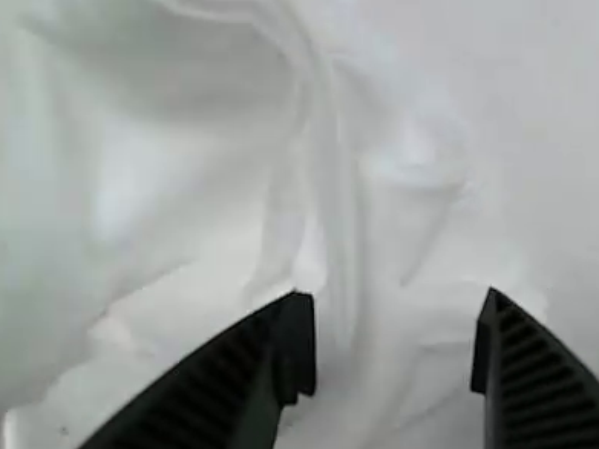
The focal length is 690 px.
Input: How far back from the lens is pixel column 180, row 68, in millimeters?
Output: 145
Input: How far from the camera would you say pixel column 448, row 131 is, in millimeters?
Output: 153
Input: How far is pixel column 0, row 28 from where the picture was taken, in millimeters?
Output: 151
Input: Tell me the distance from the viewpoint to pixel column 423, row 109. (in millimeters)
Output: 150
Input: What distance separates pixel column 412, row 314 from the camera, in millimeters?
Output: 159
Input: Tell me how far into the scene pixel column 382, row 216 sits, measured from the camera. (in millimeters)
Output: 153
